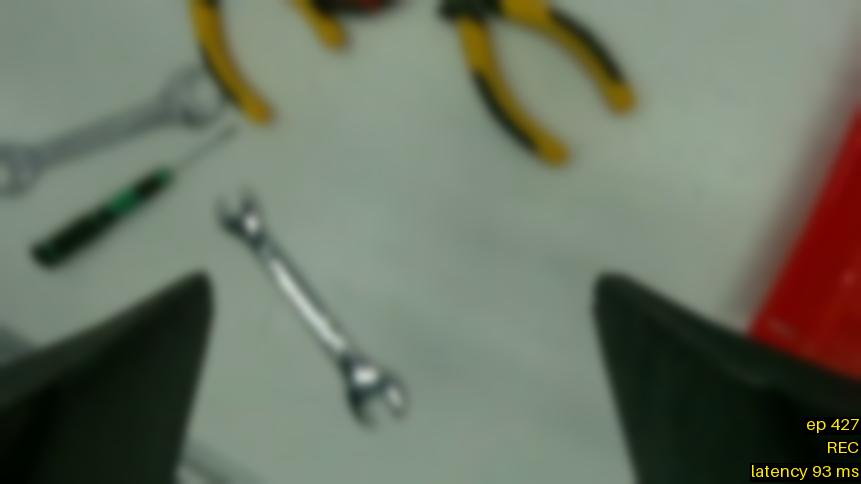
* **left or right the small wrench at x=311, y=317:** left
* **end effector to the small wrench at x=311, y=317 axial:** 9.3 cm
